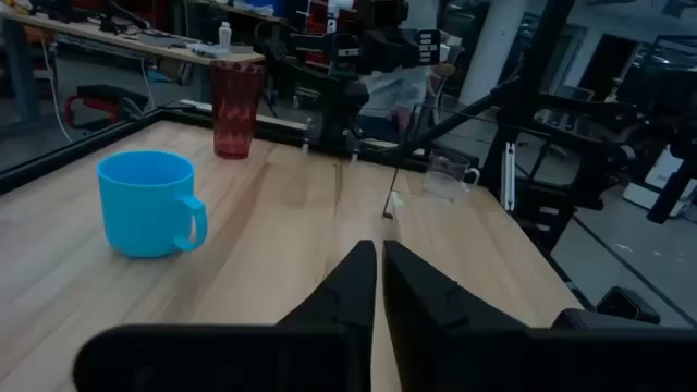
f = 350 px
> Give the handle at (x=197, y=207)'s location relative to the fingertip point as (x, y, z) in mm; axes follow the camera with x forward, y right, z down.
(237, -162, -11)
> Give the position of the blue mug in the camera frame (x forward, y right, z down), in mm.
(335, -191, 6)
